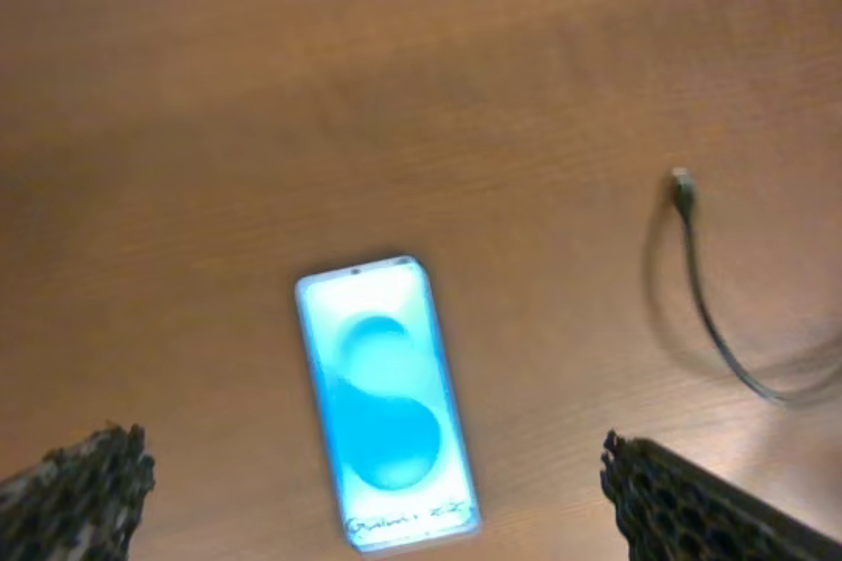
<question>What's the straight-line gap from fingertip to the phone at x=364, y=303?</question>
<answer>8.4 inches</answer>
